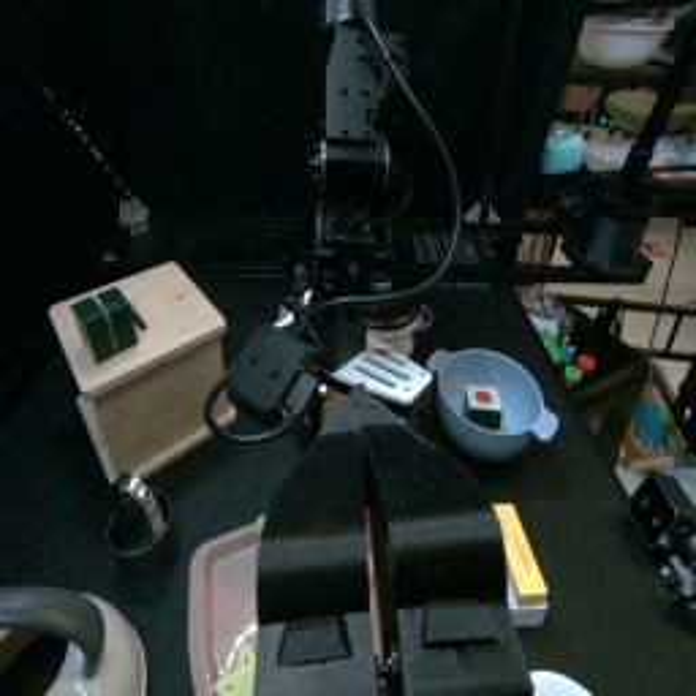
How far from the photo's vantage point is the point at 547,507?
0.461 meters

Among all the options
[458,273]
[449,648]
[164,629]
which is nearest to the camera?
[449,648]

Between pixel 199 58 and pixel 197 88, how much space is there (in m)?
0.041

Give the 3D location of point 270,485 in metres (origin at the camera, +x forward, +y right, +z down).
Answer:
(0.474, -0.088, 0.112)

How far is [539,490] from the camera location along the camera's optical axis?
0.476m

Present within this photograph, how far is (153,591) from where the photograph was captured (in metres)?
0.393

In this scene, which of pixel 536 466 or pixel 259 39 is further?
pixel 259 39

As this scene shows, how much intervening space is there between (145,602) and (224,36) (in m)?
0.728

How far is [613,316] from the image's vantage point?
40.82 inches

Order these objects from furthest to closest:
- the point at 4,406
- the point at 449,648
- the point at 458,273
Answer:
1. the point at 458,273
2. the point at 4,406
3. the point at 449,648

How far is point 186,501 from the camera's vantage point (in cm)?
45.6

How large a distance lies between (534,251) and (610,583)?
63.4 cm

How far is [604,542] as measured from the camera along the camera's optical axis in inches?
17.04

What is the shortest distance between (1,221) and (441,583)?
27.81 inches

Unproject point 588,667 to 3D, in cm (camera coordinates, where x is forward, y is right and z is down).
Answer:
(35.7, 20.2, 20.1)

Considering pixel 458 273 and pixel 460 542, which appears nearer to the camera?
pixel 460 542

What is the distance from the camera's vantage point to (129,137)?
849 mm

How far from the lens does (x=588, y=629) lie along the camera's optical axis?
0.377 meters

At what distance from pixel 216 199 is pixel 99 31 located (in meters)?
0.294

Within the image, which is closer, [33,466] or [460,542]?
[460,542]

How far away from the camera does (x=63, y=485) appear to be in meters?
0.465

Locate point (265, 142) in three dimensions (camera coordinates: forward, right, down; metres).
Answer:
(0.867, -0.172, -0.319)

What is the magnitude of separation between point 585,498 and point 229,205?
777 mm
